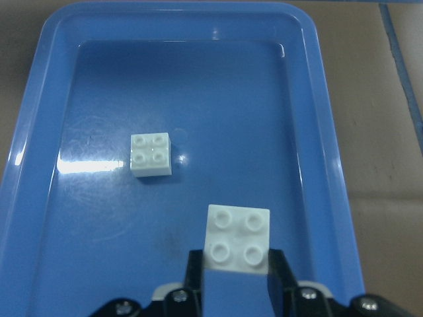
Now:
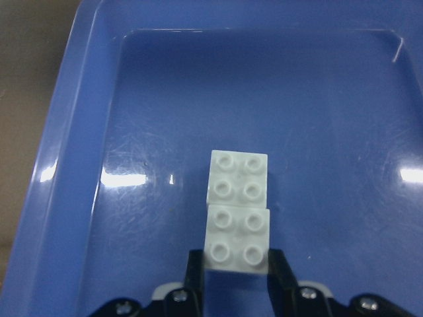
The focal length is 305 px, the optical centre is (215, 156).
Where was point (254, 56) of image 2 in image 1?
[174, 60]
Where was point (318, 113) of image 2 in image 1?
[214, 102]
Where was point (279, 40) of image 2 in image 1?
[194, 48]
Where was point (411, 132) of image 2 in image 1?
[276, 115]
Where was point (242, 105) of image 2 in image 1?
[162, 96]
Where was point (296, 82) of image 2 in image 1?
[202, 79]
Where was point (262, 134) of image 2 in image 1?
[174, 116]
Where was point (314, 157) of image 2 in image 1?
[207, 132]
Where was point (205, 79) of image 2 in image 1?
[137, 77]
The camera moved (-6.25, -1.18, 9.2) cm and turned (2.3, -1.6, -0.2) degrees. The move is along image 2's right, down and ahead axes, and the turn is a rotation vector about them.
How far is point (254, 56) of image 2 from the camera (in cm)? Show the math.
Same point in image 1: (174, 60)
Lens distortion: small
With the camera's turn undone = (174, 60) rotated by (-2.3, 1.6, 0.2) degrees = (183, 73)
Shift in x = 183 - 254 = -71 px
Pixels from centre = 183 - 215 = -32 px
Depth = (focal length · move right - pixels from centre · move ahead) / shift = (305 · (-6.25) - (-32) · 9.2) / (-71) = (-1906.25 - (-294.4)) / (-71) = -1611.85 / (-71) = 22.7 cm
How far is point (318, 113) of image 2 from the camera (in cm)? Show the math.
Same point in image 1: (214, 102)
Lens distortion: small
With the camera's turn undone = (214, 102) rotated by (-2.3, 1.6, 0.2) degrees = (223, 115)
Shift in x = 223 - 318 = -95 px
Pixels from centre = 223 - 215 = 8 px
Depth = (focal length · move right - pixels from centre · move ahead) / shift = (305 · (-6.25) - 8 · 9.2) / (-95) = (-1906.25 - 73.6) / (-95) = -1979.85 / (-95) = 20.8 cm
